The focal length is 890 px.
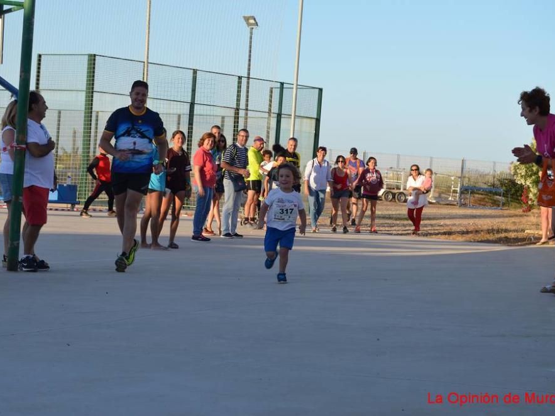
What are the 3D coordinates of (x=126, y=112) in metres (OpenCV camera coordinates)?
(-1.62, -1.02, 9.50)

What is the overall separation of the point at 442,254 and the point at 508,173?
4797 centimetres

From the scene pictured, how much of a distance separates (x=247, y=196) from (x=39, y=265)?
971 cm

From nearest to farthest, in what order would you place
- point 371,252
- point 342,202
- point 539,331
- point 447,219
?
1. point 539,331
2. point 371,252
3. point 342,202
4. point 447,219

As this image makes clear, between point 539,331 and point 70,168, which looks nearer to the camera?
point 539,331

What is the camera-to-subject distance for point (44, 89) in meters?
24.0

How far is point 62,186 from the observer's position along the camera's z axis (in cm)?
2266

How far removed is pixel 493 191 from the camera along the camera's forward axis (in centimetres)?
5137

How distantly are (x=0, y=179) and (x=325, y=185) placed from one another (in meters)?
11.0

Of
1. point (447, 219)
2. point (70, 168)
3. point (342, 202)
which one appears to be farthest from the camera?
point (447, 219)

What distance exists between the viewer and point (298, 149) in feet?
84.7

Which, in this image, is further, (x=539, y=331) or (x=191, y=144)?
(x=191, y=144)

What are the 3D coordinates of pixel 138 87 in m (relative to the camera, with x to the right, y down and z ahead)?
(-1.48, -1.29, 9.39)

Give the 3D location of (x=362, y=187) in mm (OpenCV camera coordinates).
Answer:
(2011, -481, 20865)

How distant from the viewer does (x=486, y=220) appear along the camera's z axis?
30907mm

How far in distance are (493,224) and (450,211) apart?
10925mm

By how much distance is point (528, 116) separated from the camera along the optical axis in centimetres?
862

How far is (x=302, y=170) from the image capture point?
1045 inches

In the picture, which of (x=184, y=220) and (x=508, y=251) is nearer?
(x=508, y=251)

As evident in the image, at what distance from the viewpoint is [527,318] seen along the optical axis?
22.1 feet

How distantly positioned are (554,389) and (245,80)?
2149 centimetres

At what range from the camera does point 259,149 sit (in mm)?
18231

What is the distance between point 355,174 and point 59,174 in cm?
832
